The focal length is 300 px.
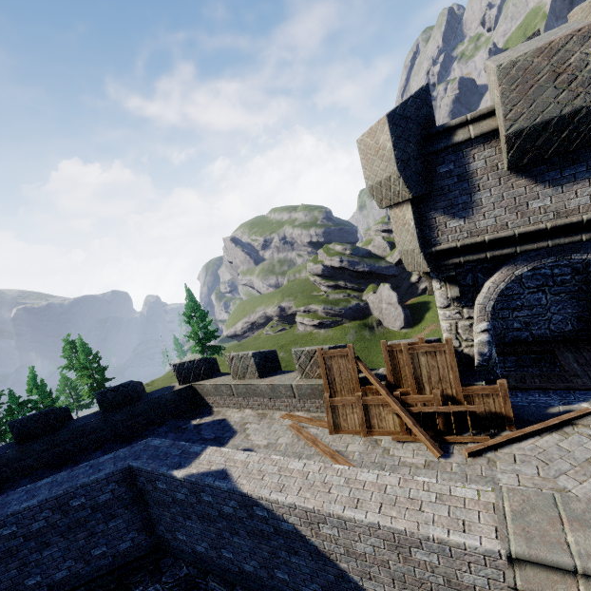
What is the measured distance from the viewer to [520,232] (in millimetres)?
6163

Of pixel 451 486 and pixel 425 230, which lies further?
pixel 425 230

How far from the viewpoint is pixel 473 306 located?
743 centimetres

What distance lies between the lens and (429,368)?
7.57m

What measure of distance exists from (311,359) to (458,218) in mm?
5711

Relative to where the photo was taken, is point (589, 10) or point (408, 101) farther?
point (589, 10)

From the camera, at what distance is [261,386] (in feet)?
34.7

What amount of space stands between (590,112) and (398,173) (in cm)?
310

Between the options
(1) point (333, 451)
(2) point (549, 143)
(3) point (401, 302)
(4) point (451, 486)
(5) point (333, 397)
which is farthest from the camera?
(3) point (401, 302)

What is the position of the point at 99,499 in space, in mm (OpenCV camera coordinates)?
(-5028, 5232, 7874)

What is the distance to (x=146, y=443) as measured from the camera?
874 cm

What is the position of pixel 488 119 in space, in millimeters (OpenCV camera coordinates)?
(3856, -3509, 6004)

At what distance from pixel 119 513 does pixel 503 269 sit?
11.3 meters

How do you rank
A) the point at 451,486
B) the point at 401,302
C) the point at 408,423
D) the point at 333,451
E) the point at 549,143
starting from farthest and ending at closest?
the point at 401,302 > the point at 333,451 > the point at 408,423 > the point at 549,143 > the point at 451,486

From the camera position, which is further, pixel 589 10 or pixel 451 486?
pixel 589 10

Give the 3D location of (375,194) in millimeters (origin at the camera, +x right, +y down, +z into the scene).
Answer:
(2028, -2546, 7624)

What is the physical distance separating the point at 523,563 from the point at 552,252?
18.0 ft

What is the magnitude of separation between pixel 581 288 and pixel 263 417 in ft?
36.1

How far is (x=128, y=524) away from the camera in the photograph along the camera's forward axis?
8.11m

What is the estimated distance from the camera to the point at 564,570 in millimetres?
3515

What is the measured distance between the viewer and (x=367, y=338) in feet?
179

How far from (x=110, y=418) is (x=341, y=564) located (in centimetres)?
1010

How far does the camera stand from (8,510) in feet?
24.3
